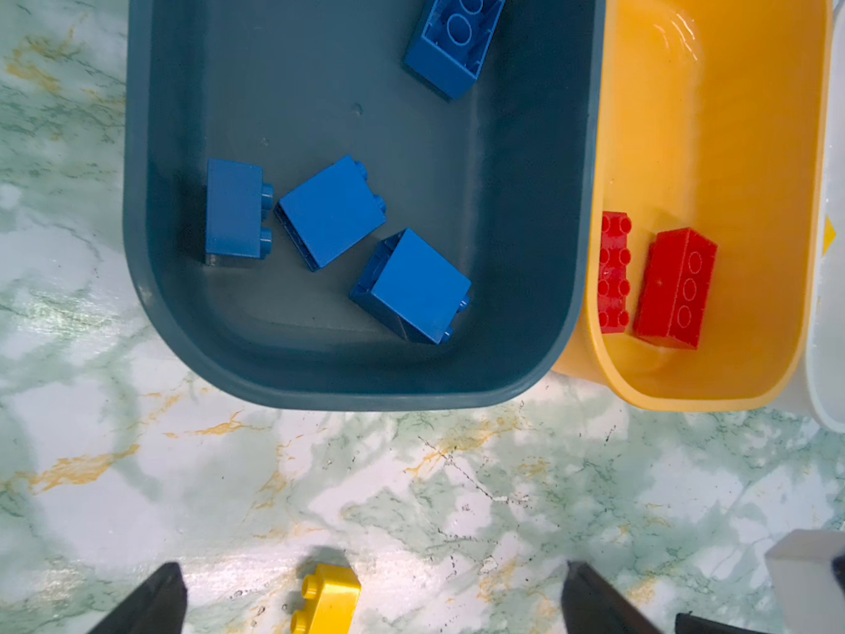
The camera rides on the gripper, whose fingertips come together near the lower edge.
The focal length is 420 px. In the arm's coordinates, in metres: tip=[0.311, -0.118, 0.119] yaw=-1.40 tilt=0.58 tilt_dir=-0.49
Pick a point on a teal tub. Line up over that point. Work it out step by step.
Teal tub: pixel (137, 193)
Where the gripper would land: (277, 458)
Error right in the image ~ -0.049 m
Error up in the image ~ 0.090 m
Image right, in the arm's axes = (cos(yaw), sin(yaw)) = (cos(-1.40), sin(-1.40)) = (0.170, -0.985)
Image up, in the arm's axes = (-sin(yaw), cos(yaw)) = (0.985, 0.170)
Move = error right * image right + error up * image up = -0.049 * (0.170, -0.985) + 0.090 * (0.985, 0.170) = (0.080, 0.064) m
New position = tip + move = (0.311, -0.118) + (0.080, 0.064) = (0.391, -0.054) m
Length of the move = sqrt(0.080**2 + 0.064**2) = 0.102 m
Lined up before the move (within 0.02 m)? 0.102 >= 0.02, so no
